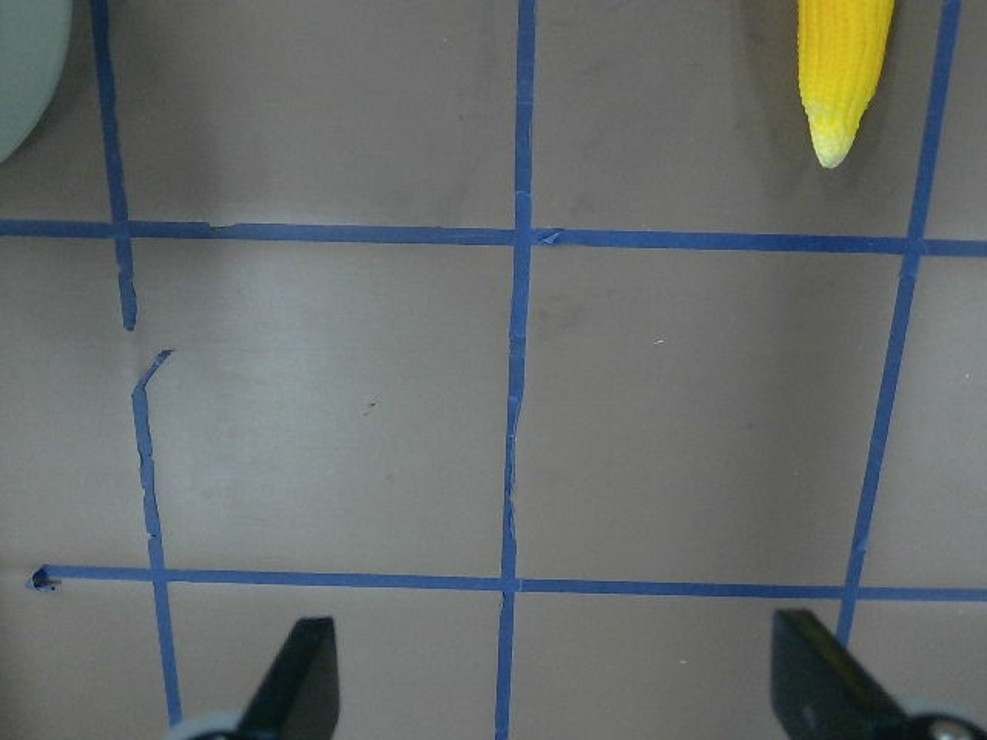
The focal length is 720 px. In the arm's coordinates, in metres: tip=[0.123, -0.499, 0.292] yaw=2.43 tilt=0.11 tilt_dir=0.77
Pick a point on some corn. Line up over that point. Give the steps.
Corn: pixel (841, 31)
Going straight down, the gripper lands at: (523, 362)
Error right in the picture: about 0.164 m
Error up in the picture: about 0.179 m
Picture right, in the arm's axes = (cos(yaw), sin(yaw)) = (cos(2.43), sin(2.43)) = (-0.757, 0.653)
Picture up, in the arm's axes = (-sin(yaw), cos(yaw)) = (-0.653, -0.757)
Move = error right * picture right + error up * picture up = 0.164 * (-0.757, 0.653) + 0.179 * (-0.653, -0.757) = (-0.241, -0.028) m
New position = tip + move = (0.123, -0.499) + (-0.241, -0.028) = (-0.118, -0.527) m
Length of the move = sqrt((-0.241)^2 + (-0.028)^2) = 0.243 m
Lined up to begin with (within 0.02 m)? 0.243 >= 0.02, so no
